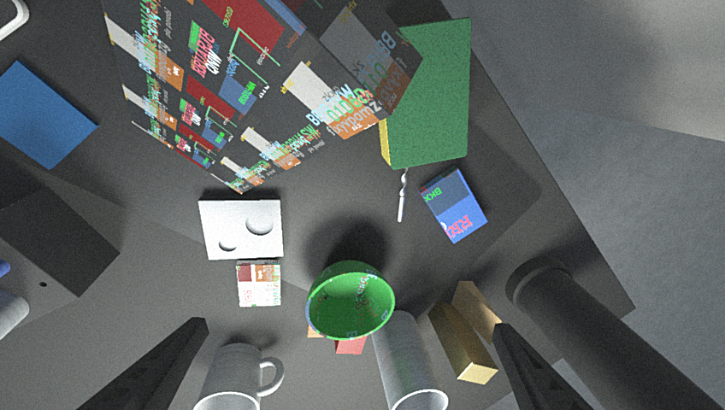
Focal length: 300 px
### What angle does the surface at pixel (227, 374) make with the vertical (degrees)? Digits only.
3

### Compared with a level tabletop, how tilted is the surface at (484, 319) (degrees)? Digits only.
74

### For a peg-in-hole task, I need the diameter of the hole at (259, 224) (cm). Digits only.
3

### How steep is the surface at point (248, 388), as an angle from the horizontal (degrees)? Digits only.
88

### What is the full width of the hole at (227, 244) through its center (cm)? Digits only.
2

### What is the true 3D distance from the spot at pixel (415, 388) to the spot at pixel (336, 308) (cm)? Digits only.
12

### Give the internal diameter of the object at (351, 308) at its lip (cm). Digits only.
9

